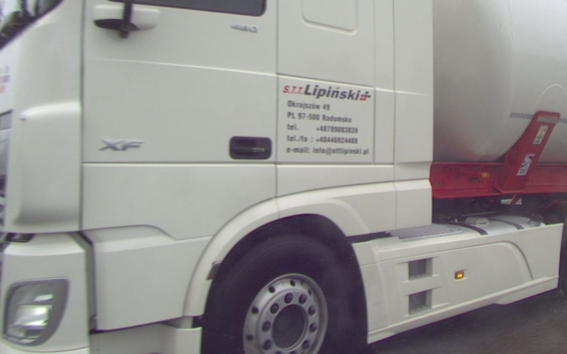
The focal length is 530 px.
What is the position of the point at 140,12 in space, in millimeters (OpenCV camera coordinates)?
(-674, -758, 2583)

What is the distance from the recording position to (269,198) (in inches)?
120

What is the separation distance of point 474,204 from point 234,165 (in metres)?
3.47

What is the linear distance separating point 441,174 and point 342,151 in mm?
1004

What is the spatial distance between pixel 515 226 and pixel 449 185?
2.87 feet

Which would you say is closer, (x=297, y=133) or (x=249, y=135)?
(x=249, y=135)

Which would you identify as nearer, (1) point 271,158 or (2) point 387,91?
(1) point 271,158

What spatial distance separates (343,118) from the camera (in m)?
3.32

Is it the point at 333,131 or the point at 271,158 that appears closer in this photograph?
the point at 271,158

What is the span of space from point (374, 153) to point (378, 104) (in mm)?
320

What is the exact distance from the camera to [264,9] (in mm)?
2928

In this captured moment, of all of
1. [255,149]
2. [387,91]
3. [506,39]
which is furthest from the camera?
[506,39]

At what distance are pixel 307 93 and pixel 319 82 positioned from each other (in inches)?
4.4

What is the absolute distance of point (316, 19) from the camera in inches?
124

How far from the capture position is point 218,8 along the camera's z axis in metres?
2.72

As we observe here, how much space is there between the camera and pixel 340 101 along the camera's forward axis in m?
3.34

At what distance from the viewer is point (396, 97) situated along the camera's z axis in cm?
361

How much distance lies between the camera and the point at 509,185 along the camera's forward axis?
523 centimetres

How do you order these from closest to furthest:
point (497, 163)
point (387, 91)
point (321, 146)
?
point (321, 146)
point (387, 91)
point (497, 163)

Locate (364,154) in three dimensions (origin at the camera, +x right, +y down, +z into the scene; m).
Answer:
(0.54, -0.15, 3.45)

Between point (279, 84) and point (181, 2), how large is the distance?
70 cm

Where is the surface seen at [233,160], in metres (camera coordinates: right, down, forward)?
(-0.27, -0.09, 2.92)

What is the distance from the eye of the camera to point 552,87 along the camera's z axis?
4.79 metres
